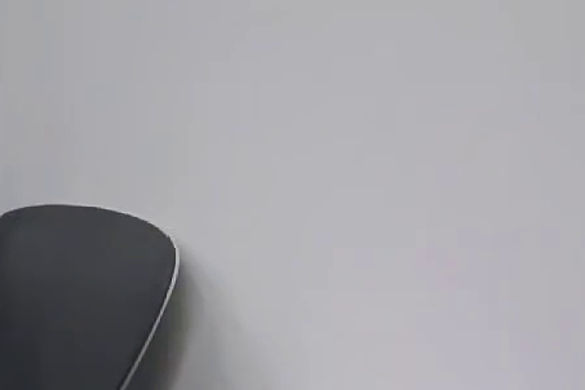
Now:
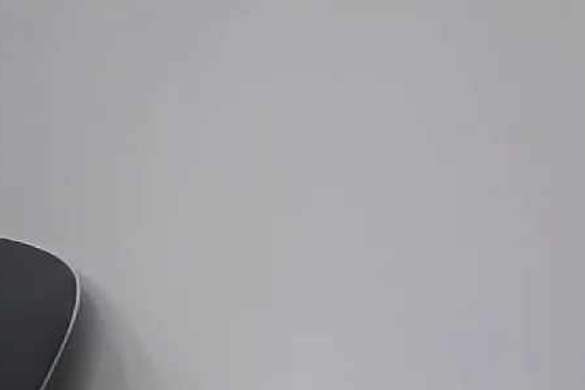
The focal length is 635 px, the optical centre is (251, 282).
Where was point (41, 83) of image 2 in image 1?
[148, 56]
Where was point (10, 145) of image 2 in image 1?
[118, 118]
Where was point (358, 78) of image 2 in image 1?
[476, 32]
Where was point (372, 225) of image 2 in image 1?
[487, 193]
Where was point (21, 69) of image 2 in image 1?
[129, 42]
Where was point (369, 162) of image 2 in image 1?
[486, 124]
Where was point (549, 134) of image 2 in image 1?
out of view
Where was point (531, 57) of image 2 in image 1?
out of view
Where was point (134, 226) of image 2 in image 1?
[234, 197]
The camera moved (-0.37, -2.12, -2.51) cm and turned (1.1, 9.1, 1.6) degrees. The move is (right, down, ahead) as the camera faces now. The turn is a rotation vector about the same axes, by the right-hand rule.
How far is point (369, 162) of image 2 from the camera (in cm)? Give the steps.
Match in image 1: (486, 124)
Lens distortion: small
With the camera's turn undone = (486, 124) rotated by (-1.1, -9.1, -1.6) degrees = (372, 139)
Disparity in y = 139 - 162 = -23 px
Pixels from centre = 139 - 282 = -143 px
Depth = (focal length · move down - pixels from centre · move ahead) / disparity = (635 · (-2.12) - (-143) · (-2.51)) / (-23) = (-1346.2 - 358.93) / (-23) = -1705.13 / (-23) = 74.1 cm
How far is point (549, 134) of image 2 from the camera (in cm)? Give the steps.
Match in image 1: out of view, so can't triangulate
Estimated depth ≈ 65.9 cm
